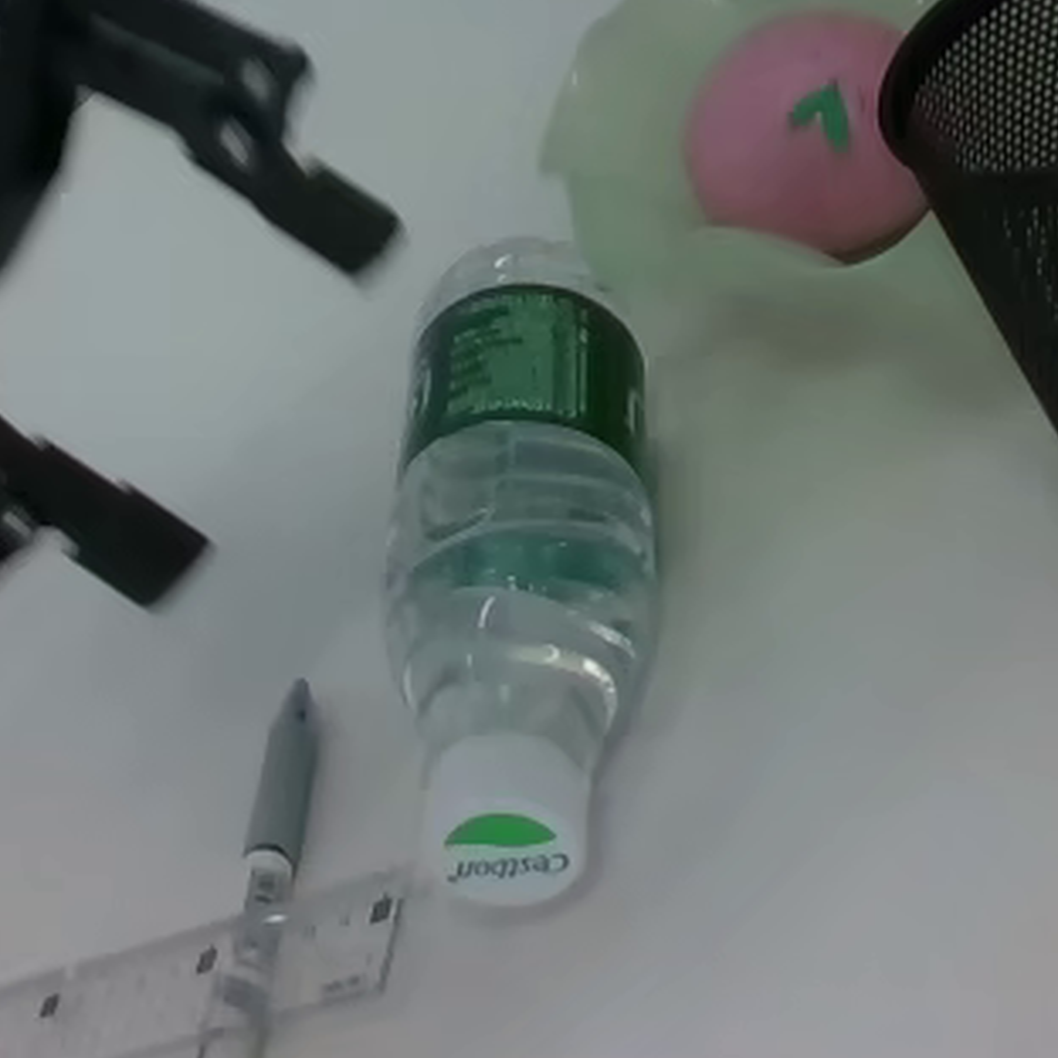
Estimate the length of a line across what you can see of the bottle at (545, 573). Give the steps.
True size ≈ 5.8 cm
Endpoints: (388, 573), (652, 573)
Apparent size = 652 - 388 = 264 px
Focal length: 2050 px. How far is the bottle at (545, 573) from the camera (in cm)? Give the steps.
Distance from the camera = focal length · true size / apparent size = 2050 · 5.8 / 264 = 45.0 cm
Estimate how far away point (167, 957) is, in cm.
46.7
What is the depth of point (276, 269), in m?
0.717
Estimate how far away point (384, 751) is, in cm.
48.3
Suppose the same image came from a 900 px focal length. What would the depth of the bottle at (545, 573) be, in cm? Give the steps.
Distance from the camera = focal length · true size / apparent size = 900 · 5.8 / 264 = 19.8 cm
